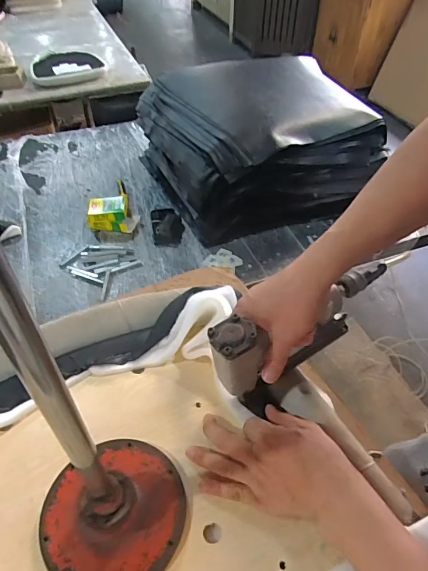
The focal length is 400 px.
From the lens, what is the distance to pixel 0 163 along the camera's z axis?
150.2 cm

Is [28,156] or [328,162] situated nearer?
[328,162]

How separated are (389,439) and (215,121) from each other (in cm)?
110.7

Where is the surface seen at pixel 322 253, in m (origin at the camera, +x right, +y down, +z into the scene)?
(0.108, -0.032, 0.403)

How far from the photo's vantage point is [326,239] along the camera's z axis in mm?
403

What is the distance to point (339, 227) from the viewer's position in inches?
15.70

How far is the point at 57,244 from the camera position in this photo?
121.9 centimetres

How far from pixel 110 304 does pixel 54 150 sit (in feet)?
4.000

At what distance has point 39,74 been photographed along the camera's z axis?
224.3 centimetres

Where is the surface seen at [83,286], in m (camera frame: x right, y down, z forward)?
(-0.358, 0.004, 1.108)

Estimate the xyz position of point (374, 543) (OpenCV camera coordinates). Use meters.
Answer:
(0.136, 0.218, 0.342)

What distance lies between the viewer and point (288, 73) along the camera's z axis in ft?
4.308

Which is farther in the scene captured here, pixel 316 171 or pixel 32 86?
pixel 32 86

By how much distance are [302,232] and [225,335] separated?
95.9 cm

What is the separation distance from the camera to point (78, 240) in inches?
48.28

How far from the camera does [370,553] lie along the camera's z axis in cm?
33.6

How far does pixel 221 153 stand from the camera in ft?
3.468

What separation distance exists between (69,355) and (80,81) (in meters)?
2.171

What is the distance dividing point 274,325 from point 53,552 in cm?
31.0

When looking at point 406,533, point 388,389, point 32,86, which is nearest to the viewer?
point 406,533

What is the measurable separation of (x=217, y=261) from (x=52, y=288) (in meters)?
0.462

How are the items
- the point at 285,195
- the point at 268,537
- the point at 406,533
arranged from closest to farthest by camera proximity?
the point at 406,533
the point at 268,537
the point at 285,195

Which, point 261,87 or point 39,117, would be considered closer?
point 261,87
